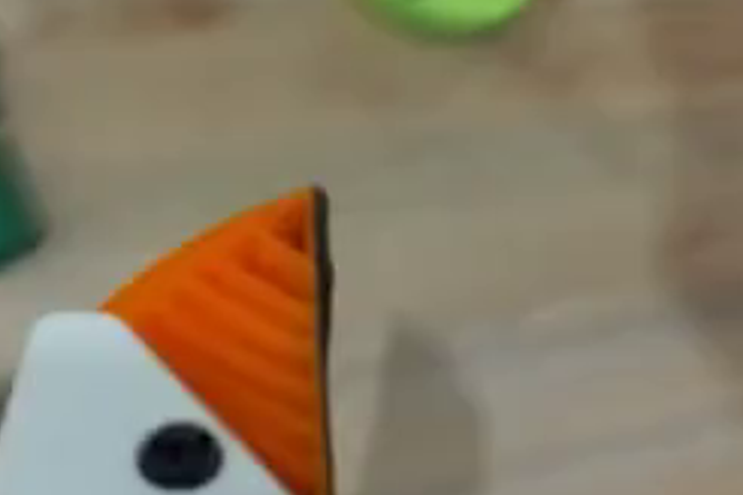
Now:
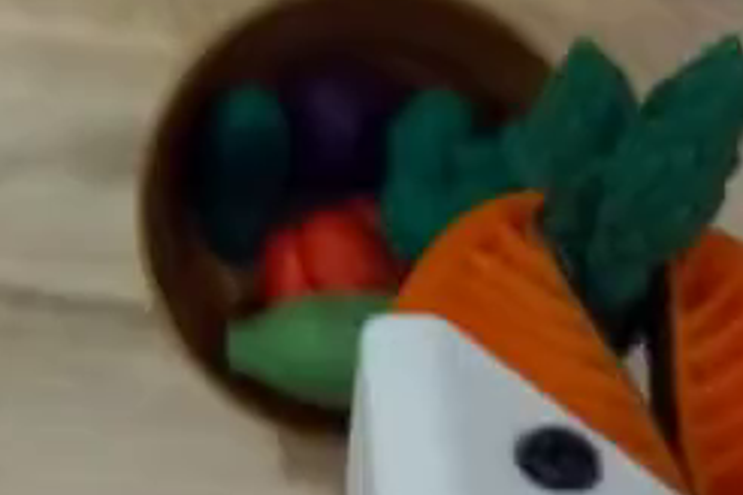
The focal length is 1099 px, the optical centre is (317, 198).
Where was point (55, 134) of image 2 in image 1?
out of view
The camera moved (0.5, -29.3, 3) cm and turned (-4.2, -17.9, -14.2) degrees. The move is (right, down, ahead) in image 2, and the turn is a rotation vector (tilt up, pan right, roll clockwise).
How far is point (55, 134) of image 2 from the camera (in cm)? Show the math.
Match in image 1: out of view, so can't triangulate
Depth: about 42.0 cm
